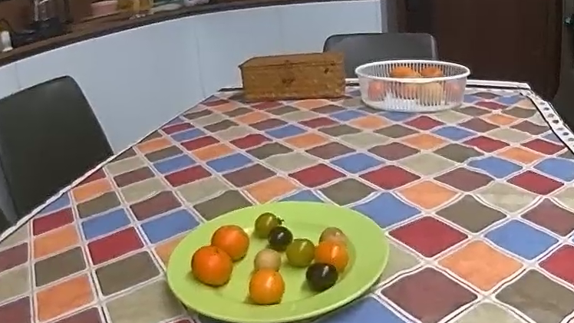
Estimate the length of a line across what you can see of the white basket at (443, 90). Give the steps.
Actual span ≈ 23.2 cm
Opposite edges: (359, 85), (465, 85)
Span in the image = 465 - 359 = 106 px
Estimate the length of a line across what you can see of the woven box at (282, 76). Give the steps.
Actual span ≈ 25.4 cm
Opposite edges: (241, 78), (343, 74)
Span in the image = √((343 - 241)² + (78 - 74)²) = 102 px
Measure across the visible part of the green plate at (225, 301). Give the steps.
Actual span ≈ 21.9 cm
Opposite edges: (166, 275), (387, 250)
Span in the image = √((387 - 166)² + (275 - 250)²) = 222 px
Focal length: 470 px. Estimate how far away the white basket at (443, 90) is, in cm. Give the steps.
Distance = focal length · actual span / span in the image = 470 · 23.2 / 106 = 102.9 cm
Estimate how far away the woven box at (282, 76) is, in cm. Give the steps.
Distance = focal length · actual span / span in the image = 470 · 25.4 / 102 = 117.0 cm
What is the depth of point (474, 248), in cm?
48.7
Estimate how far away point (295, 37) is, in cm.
207.7
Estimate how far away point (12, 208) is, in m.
1.100
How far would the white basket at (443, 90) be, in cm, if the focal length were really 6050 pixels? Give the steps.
Distance = focal length · actual span / span in the image = 6050 · 23.2 / 106 = 1324.2 cm
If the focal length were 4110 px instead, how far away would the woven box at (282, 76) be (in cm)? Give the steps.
Distance = focal length · actual span / span in the image = 4110 · 25.4 / 102 = 1023.5 cm
